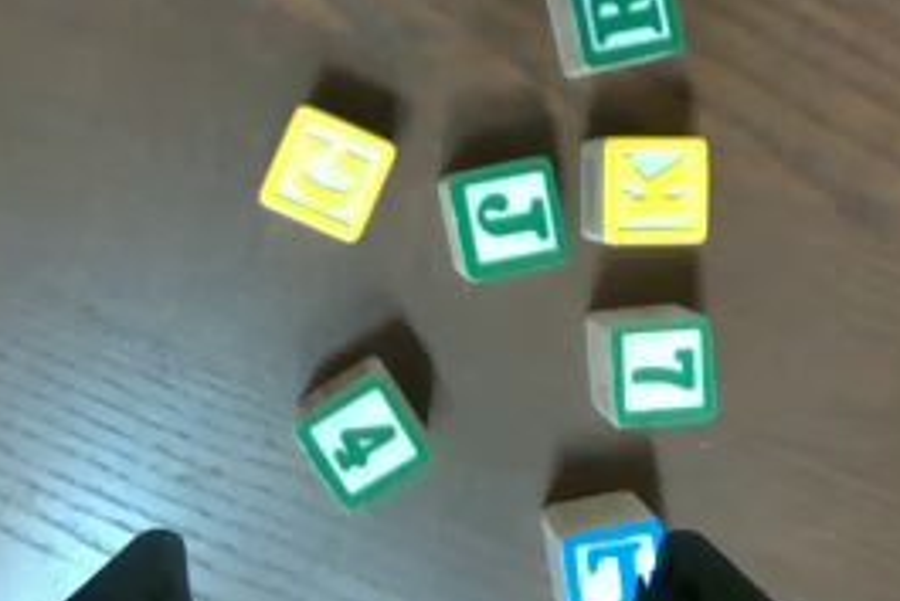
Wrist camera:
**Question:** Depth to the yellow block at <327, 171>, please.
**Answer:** 12.1 inches.

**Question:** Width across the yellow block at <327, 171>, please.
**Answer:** 1.2 inches.

